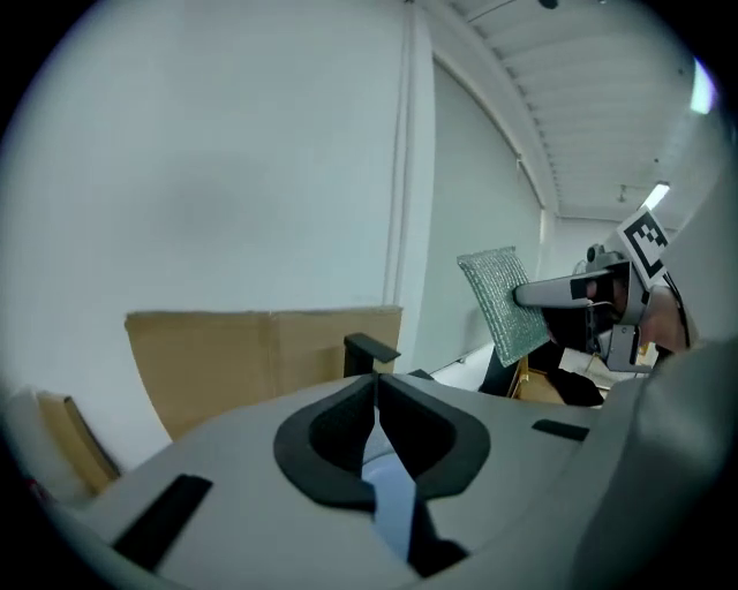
How far away from the viewer does the scrubber at x=504, y=303 sit?
16.9 cm
Can you measure the scrubber at x=504, y=303 to the surface at x=405, y=265?
29.5 cm
Please tell me the depth of the surface at x=450, y=289 as seen from the camera.
99.0 cm
